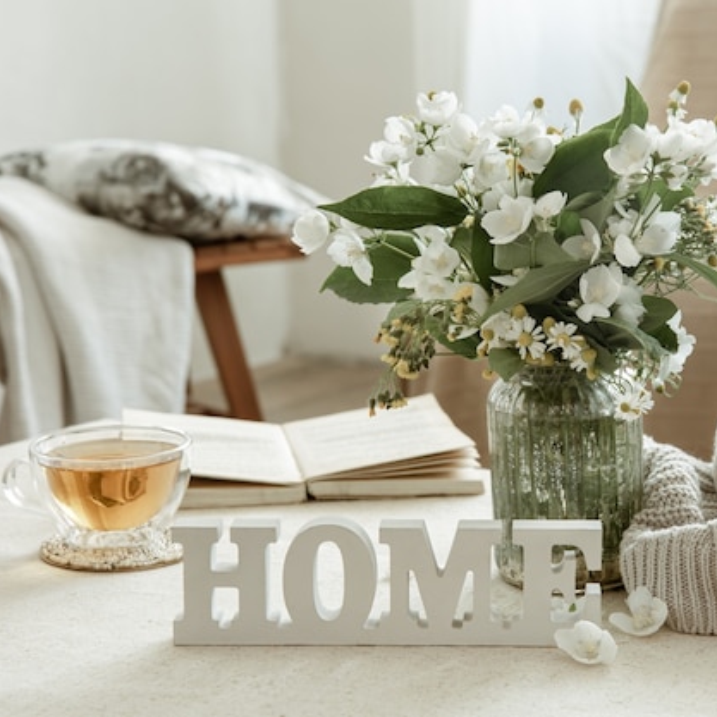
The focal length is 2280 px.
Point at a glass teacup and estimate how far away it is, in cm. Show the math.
Location: (105, 494)
Endpoints: (2, 485), (181, 499)
Span in pixels = sqrt((181 - 2)^2 + (499 - 485)^2) = 180 px
Real span ≈ 12.3 cm
Depth = focal length * real span / span in pixels = 2280 * 12.3 / 180 = 155.8 cm
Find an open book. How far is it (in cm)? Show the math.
Location: (325, 456)
Endpoints: (126, 422), (477, 456)
Span in pixels = sqrt((477 - 126)^2 + (456 - 422)^2) = 353 px
Real span ≈ 26.7 cm
Depth = focal length * real span / span in pixels = 2280 * 26.7 / 353 = 172.5 cm
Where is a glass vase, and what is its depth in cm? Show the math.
Location: (563, 461)
Endpoints: (544, 367), (587, 582)
Span in pixels = sqrt((587 - 544)^2 + (582 - 367)^2) = 219 px
Real span ≈ 14.1 cm
Depth = focal length * real span / span in pixels = 2280 * 14.1 / 219 = 146.8 cm
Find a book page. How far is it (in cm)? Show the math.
Location: (372, 437)
Endpoints: (291, 447), (463, 432)
Span in pixels = sqrt((463 - 291)^2 + (447 - 432)^2) = 173 px
Real span ≈ 13.4 cm
Depth = focal length * real span / span in pixels = 2280 * 13.4 / 173 = 176.6 cm
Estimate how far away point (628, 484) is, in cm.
149.2
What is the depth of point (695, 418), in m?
2.365
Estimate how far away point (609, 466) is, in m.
1.476
